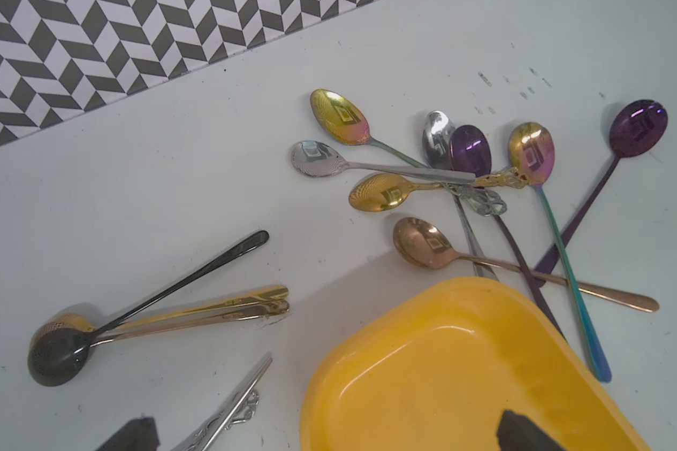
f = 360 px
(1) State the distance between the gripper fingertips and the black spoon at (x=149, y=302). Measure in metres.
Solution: 0.252 m.
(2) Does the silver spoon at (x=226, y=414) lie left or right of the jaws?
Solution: Left.
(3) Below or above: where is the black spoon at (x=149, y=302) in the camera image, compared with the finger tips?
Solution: Above.
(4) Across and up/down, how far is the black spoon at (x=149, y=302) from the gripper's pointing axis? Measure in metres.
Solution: Left 0.134 m, then down 0.111 m.
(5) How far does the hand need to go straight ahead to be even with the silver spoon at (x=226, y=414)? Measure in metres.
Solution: 0.115 m.
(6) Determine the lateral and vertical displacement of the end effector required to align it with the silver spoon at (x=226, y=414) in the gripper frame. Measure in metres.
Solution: Left 0.060 m, then down 0.156 m.
